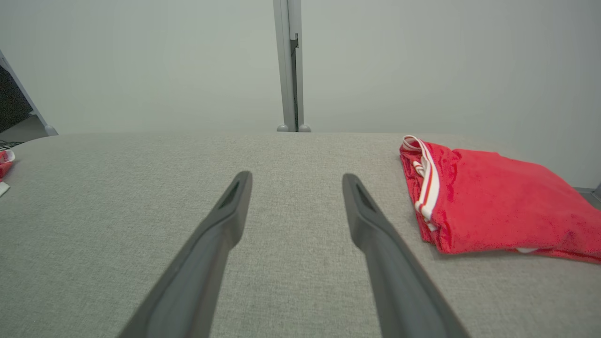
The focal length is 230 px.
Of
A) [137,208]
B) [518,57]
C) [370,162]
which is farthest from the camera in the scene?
[518,57]

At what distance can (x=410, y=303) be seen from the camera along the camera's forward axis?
0.189ft

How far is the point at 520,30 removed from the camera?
0.501 m

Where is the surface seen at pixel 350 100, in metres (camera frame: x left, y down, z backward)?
(-0.146, -0.188, -0.657)

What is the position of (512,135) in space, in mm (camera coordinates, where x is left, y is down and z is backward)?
(-618, -87, -642)

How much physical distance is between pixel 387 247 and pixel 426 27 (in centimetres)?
64.1

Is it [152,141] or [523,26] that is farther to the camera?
[523,26]

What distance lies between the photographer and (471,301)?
6.94 inches

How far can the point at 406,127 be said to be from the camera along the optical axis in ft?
2.214

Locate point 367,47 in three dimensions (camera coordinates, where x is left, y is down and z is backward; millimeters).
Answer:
(-174, -300, -574)

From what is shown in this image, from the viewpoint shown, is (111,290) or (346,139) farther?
(346,139)

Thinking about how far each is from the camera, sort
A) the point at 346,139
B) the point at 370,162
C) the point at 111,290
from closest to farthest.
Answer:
the point at 111,290 → the point at 370,162 → the point at 346,139

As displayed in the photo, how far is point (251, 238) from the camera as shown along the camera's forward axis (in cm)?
22.9

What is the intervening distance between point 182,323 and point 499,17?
75.6 centimetres

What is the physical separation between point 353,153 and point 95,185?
1.236 feet

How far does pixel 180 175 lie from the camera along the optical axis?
323 mm

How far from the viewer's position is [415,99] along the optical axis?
0.629 metres

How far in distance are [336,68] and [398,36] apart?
16.5 centimetres

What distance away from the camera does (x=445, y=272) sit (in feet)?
0.640

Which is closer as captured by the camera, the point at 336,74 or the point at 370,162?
the point at 370,162

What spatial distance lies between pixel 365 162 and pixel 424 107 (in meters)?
0.424

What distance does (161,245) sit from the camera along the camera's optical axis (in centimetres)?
22.6

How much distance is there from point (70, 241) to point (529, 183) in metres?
0.507
